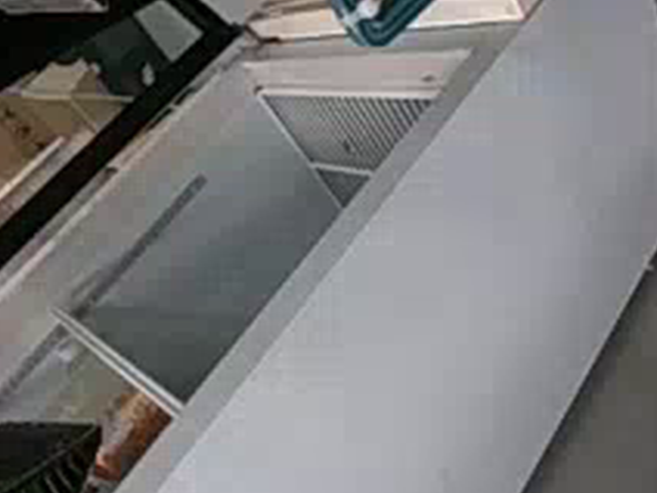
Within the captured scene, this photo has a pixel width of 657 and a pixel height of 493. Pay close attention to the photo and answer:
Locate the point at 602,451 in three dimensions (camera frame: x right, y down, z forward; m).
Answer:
(0.345, 0.258, 0.841)

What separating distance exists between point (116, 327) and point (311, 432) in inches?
20.80

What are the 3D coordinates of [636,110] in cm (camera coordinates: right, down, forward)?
(40.5, -18.0, 85.8)

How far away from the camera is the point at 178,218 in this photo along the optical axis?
1.05 meters

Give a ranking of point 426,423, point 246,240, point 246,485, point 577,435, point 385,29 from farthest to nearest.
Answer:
point 246,240, point 577,435, point 426,423, point 246,485, point 385,29

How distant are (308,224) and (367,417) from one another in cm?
62.4

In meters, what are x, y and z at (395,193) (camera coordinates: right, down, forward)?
(0.060, -0.048, 0.602)

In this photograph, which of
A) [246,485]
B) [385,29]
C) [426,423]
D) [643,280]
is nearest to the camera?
[385,29]

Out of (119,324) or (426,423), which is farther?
(119,324)

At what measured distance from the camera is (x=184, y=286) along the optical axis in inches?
42.40

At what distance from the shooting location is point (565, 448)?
2.840ft

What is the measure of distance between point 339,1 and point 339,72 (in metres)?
0.62

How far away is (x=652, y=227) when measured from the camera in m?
0.94

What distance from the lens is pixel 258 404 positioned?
1.779ft

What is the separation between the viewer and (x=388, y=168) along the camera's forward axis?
630 millimetres

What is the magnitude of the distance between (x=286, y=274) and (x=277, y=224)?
0.09m

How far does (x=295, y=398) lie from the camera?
1.855ft

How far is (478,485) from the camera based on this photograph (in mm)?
756

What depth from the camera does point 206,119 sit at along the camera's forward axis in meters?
1.05

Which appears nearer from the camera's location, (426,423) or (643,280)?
(426,423)

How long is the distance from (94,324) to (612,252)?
731 millimetres

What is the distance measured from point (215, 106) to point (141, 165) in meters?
0.15

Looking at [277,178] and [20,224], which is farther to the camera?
[277,178]
